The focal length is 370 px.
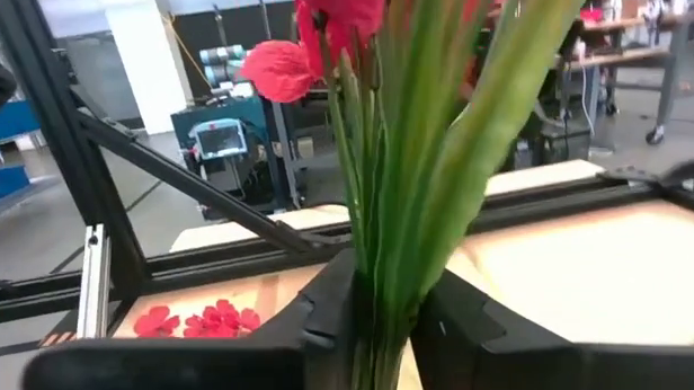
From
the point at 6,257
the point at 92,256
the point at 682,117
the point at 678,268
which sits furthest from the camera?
the point at 682,117

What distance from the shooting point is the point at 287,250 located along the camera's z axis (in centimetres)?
46.8

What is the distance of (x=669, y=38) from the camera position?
8.990 ft

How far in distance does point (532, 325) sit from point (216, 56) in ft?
8.146

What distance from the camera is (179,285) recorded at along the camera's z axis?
0.461 metres

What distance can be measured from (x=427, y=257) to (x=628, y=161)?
3.367 m

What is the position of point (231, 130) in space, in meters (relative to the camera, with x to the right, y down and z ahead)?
(-0.729, -0.408, 2.289)

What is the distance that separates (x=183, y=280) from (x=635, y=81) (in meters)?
4.165

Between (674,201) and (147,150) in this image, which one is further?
(674,201)

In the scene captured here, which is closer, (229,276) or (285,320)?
(285,320)

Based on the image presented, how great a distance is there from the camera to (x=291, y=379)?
3.4 cm

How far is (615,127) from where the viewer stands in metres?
3.433

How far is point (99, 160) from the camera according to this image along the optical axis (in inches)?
15.82

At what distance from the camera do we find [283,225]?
461mm

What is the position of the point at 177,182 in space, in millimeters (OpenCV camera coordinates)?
(-193, -15, 411)

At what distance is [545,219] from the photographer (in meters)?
0.489

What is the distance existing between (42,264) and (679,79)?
5.147m

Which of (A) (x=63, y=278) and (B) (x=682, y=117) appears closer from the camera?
(A) (x=63, y=278)

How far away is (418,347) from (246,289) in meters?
0.392

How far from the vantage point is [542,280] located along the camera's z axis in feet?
1.246

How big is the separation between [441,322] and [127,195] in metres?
4.039

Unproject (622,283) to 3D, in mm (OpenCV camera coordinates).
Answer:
(275, 88, 356)

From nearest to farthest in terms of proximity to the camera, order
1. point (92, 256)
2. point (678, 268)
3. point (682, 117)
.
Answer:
point (678, 268) → point (92, 256) → point (682, 117)
